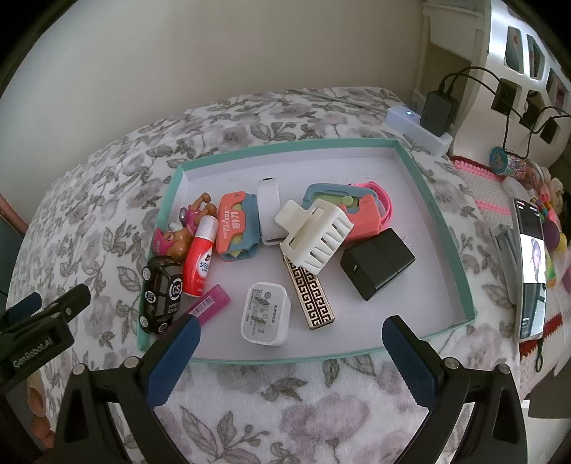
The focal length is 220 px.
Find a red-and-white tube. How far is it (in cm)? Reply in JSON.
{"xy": [197, 263], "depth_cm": 17.9}
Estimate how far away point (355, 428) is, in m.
0.127
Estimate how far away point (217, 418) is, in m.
0.140
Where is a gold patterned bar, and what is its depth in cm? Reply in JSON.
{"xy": [312, 297], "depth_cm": 16.7}
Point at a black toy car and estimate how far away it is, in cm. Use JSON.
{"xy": [161, 273], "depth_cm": 15.0}
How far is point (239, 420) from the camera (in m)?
0.138
